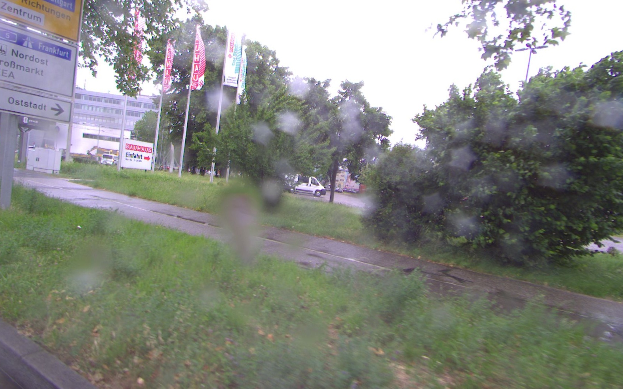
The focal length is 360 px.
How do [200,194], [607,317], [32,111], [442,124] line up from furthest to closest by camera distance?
[200,194] > [442,124] > [32,111] > [607,317]

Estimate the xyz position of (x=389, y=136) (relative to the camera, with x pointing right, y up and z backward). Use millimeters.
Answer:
(4309, 3109, -20050)

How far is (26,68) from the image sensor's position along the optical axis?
7543 mm

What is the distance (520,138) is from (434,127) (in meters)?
2.29

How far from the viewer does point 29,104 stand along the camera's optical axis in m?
7.65

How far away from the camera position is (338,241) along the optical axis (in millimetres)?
9998

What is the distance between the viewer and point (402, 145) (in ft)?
36.9

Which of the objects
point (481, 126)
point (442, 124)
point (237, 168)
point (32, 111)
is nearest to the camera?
point (32, 111)

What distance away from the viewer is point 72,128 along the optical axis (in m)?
8.23

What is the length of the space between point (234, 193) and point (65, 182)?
10.7m

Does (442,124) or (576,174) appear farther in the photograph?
(442,124)

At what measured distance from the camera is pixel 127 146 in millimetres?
25997

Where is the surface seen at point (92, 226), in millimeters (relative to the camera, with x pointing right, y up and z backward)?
(-3808, -530, -6328)

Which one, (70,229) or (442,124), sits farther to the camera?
(442,124)

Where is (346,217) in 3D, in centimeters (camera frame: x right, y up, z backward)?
(134, -85, -1379)

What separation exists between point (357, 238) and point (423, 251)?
6.75 ft

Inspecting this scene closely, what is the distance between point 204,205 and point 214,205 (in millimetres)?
431

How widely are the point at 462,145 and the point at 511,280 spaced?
346 centimetres

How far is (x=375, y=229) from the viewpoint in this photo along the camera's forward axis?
10702mm

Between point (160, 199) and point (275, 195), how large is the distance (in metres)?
4.56

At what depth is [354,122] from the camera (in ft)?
63.6

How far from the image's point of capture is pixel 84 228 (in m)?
6.60

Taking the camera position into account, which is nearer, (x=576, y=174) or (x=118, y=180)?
(x=576, y=174)
